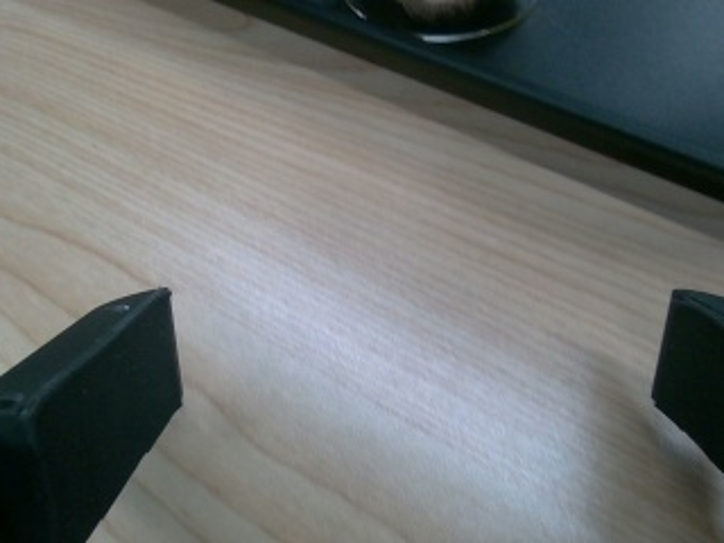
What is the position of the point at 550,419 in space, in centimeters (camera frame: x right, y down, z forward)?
(3.9, 3.0, 10.0)

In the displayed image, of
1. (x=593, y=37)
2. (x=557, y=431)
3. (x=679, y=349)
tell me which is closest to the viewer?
(x=679, y=349)

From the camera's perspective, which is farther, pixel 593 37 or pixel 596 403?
pixel 593 37

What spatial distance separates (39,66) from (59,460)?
159 millimetres

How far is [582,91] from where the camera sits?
5.17 inches

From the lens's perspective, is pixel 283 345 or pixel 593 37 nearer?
pixel 283 345

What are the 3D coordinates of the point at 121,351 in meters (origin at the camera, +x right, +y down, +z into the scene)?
(-0.034, 0.011, 0.070)

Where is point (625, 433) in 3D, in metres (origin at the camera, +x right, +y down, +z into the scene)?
(0.053, 0.033, 0.097)

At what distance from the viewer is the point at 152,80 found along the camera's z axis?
0.525ft

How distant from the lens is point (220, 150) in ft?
0.47

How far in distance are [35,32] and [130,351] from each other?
164 mm

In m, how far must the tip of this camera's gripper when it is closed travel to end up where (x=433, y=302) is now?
0.005

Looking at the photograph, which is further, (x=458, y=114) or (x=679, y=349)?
(x=458, y=114)

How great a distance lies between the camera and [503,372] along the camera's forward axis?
0.345ft

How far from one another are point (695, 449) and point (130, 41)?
201 millimetres

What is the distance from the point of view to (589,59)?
0.14m

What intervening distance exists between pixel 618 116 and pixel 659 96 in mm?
21

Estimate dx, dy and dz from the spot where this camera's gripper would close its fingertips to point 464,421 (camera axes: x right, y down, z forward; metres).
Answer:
(0.009, 0.025, -0.011)

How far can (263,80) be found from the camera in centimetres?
15.7

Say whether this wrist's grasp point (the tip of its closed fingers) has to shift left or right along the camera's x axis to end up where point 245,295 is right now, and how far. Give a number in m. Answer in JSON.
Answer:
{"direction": "left", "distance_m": 0.040}

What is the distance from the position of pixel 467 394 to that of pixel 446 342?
12 millimetres

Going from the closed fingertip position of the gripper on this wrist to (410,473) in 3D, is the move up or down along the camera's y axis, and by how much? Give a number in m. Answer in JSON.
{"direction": "down", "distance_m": 0.033}

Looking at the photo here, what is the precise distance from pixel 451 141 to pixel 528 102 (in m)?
0.02

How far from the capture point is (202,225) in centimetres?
13.0

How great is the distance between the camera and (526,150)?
0.14 m

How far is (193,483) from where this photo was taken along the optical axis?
9.8cm

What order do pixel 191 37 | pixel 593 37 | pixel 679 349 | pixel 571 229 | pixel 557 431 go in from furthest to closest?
pixel 191 37 → pixel 593 37 → pixel 571 229 → pixel 557 431 → pixel 679 349
